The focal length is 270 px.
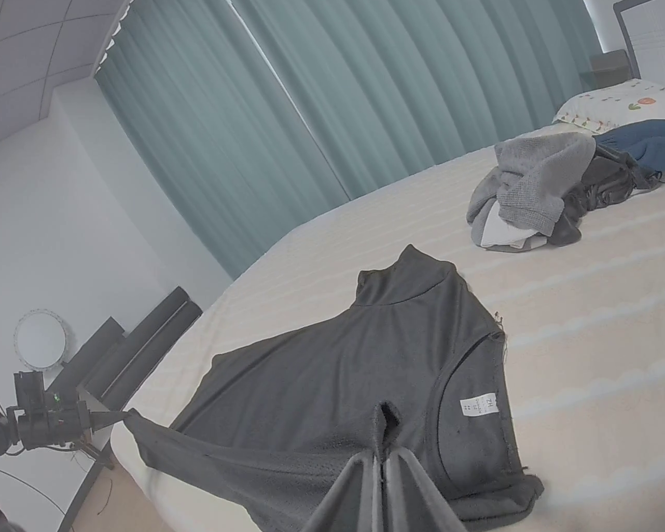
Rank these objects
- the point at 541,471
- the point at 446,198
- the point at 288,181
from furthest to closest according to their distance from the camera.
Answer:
the point at 288,181
the point at 446,198
the point at 541,471

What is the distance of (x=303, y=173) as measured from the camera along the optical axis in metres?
1.852

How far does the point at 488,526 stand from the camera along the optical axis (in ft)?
0.329

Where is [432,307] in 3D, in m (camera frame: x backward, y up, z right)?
(-0.335, -0.053, 0.131)

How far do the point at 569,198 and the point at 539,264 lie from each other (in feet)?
0.429

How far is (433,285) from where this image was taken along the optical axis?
36.9cm

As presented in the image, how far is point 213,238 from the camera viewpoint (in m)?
2.582

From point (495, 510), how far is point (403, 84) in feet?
5.582

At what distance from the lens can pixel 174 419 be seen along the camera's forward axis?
49.6 cm

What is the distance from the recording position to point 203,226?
8.342ft

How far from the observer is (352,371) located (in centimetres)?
32.5

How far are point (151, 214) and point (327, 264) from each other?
2349 millimetres

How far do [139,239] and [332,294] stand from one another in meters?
2.424

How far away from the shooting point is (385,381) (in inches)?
10.99

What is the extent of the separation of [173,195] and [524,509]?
298.4 cm

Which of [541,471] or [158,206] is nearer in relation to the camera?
[541,471]

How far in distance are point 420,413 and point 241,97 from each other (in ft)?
6.898

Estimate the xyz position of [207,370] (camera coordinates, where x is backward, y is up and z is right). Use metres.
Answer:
(-0.608, -0.244, -0.316)

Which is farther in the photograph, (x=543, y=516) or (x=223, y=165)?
(x=223, y=165)

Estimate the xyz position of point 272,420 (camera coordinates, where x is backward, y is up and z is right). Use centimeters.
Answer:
(-32.4, -20.3, -8.7)

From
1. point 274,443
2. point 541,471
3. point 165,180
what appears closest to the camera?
point 541,471

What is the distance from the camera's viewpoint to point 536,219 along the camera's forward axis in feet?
0.953

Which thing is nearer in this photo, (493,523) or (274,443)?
(493,523)
